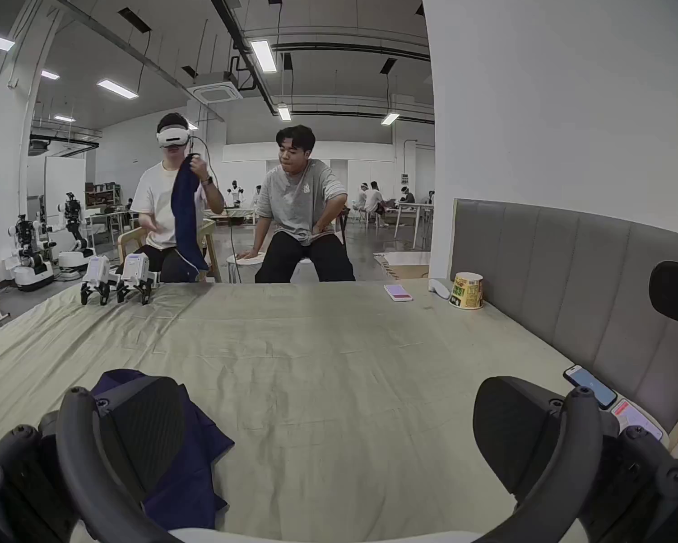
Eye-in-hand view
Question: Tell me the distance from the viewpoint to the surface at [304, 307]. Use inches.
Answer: 33.2

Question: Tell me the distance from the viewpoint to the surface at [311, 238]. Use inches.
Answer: 60.2

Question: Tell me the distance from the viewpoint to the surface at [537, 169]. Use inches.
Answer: 25.4

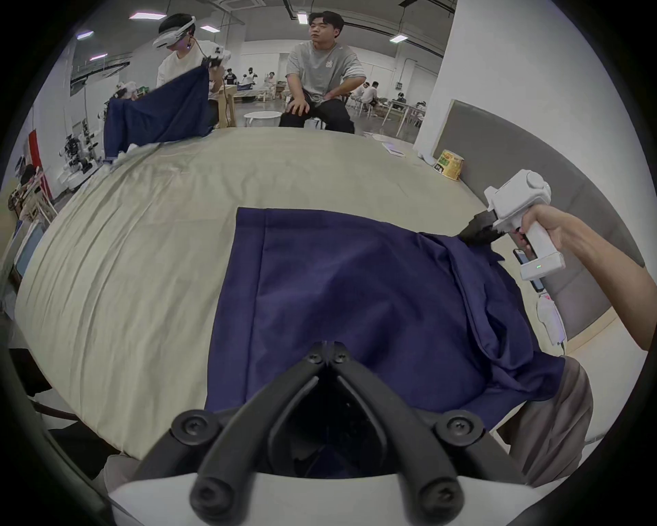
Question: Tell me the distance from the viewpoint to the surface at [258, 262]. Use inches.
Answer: 9.8

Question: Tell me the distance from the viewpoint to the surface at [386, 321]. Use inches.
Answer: 8.9

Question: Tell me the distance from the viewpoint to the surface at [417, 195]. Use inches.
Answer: 19.0

